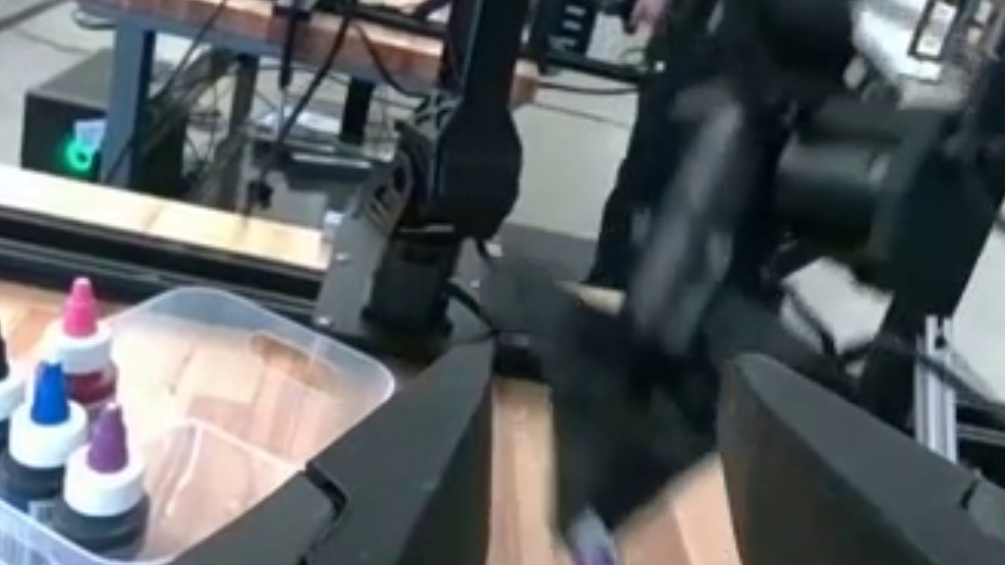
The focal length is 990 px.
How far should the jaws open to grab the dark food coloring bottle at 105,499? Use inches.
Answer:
Approx. 1 inch.
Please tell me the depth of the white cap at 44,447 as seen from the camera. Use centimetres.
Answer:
Approx. 38 centimetres.
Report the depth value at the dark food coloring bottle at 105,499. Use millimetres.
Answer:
Approx. 362 millimetres.
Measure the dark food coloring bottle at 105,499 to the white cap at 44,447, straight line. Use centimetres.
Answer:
Approx. 4 centimetres.
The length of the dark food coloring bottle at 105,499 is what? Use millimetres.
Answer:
Approx. 44 millimetres.
